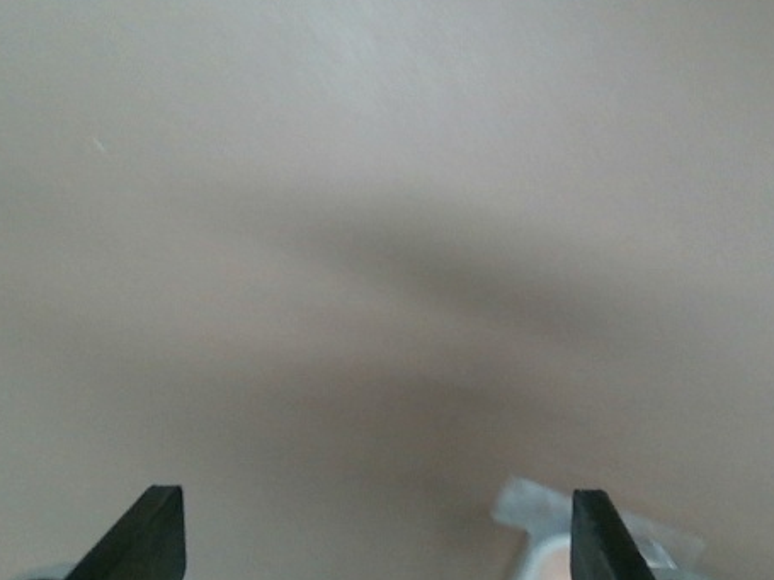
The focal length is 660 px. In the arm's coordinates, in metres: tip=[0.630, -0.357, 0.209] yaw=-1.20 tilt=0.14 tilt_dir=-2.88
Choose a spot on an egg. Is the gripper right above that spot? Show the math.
Egg: at (555, 574)
Going straight down, the gripper lands at: (409, 277)
Gap right in the image ≈ 0.079 m
Gap up in the image ≈ -0.158 m
Image right, in the arm's axes = (cos(yaw), sin(yaw)) = (cos(-1.20), sin(-1.20)) = (0.362, -0.932)
Image up, in the arm's axes = (-sin(yaw), cos(yaw)) = (0.932, 0.362)
Move = gap right × image right + gap up × image up = 0.079 × (0.362, -0.932) + (-0.158) × (0.932, 0.362) = (-0.119, -0.131) m
New position = tip + move = (0.630, -0.357) + (-0.119, -0.131) = (0.511, -0.488) m
Distance to move = √((-0.119)² + (-0.131)²) = 0.177 m
Lined up (within 0.02 m)? 0.177 ≥ 0.02, so no
